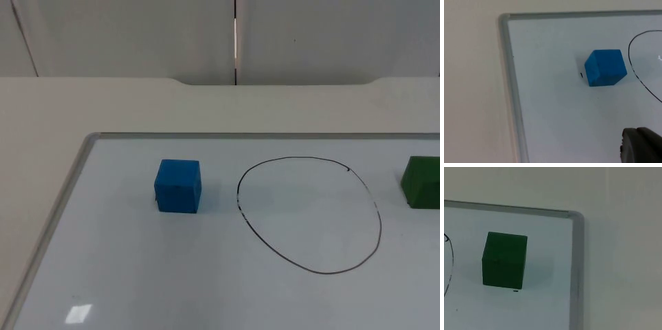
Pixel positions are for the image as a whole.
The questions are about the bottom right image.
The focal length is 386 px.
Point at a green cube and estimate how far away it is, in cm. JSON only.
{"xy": [505, 259], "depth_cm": 44.7}
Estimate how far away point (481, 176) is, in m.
0.649
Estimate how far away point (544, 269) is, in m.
0.503
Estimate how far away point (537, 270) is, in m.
0.502
